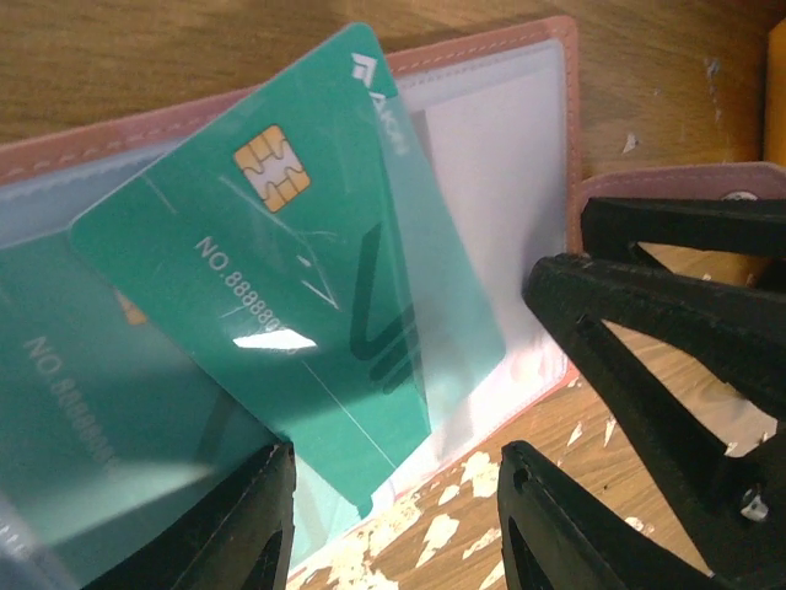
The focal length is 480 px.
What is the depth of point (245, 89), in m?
0.08
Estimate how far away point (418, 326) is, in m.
0.10
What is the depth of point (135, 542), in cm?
8.0
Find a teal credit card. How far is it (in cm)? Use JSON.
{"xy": [254, 240], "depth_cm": 7.6}
